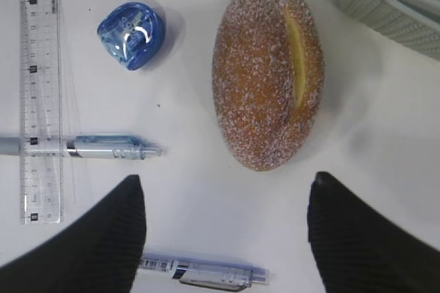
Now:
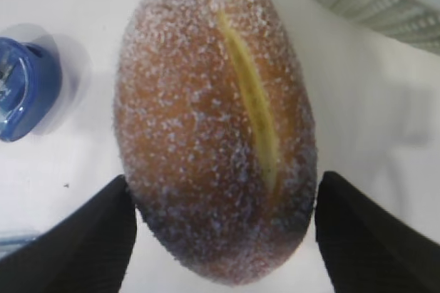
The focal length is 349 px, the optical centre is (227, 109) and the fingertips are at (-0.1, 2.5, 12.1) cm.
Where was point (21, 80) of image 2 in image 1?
[146, 31]
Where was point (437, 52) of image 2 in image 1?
[398, 41]
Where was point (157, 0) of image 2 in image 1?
out of view
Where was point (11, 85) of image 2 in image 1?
[138, 33]
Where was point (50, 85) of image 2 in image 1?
[160, 38]
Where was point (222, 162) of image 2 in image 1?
[279, 85]
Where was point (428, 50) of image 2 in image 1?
[394, 39]
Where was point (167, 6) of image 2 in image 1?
out of view
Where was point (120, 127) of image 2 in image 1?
[224, 59]
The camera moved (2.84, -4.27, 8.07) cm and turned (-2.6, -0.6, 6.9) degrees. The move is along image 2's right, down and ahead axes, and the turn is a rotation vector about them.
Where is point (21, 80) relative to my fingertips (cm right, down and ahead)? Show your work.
Same point in image 1: (146, 31)
Lens distortion: small
Without the rotation = (146, 31) rotated by (2.6, 0.6, -6.9) degrees = (139, 25)
Disparity in x = 139 - 21 = 118 px
Pixels from centre = 139 - 227 = -88 px
Depth = (focal length * move right - pixels from centre * move ahead) / disparity = (349 * 2.84 - (-88) * 8.07) / 118 = (991.16 - (-710.16)) / 118 = 1701.32 / 118 = 14.4 cm
Right of the camera = (x - centre x) * depth / focal length = (21 - 227) * 14.4 / 349 = -8.5 cm
Down from the camera = (y - centre y) * depth / focal length = (80 - 109) * 14.4 / 349 = -1.2 cm
From the fingertips = (right, down, depth) - fingertips = (-8.5, -1.2, 14.4) - (-0.1, 2.5, 12.1) = (-8.4, -3.7, 2.3) cm
Between the fingers? no
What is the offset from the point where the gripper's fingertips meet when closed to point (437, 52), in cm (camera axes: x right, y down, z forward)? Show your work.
Same point in image 1: (398, 41)
Lens distortion: small
Without the rotation = (398, 41) rotated by (2.6, 0.6, -6.9) degrees = (394, 3)
Disparity in y = 3 - 52 = -49 px
Pixels from centre = 3 - 109 = -106 px
Depth = (focal length * move down - pixels from centre * move ahead) / disparity = (349 * (-4.27) - (-106) * 8.07) / (-49) = (-1490.23 - (-855.42)) / (-49) = -634.81 / (-49) = 13.0 cm
Right of the camera = (x - centre x) * depth / focal length = (437 - 227) * 13.0 / 349 = 7.8 cm
Down from the camera = (y - centre y) * depth / focal length = (52 - 109) * 13.0 / 349 = -2.1 cm
From the fingertips = (right, down, depth) - fingertips = (7.8, -2.1, 13.0) - (-0.1, 2.5, 12.1) = (7.9, -4.6, 0.9) cm
Between the fingers? no
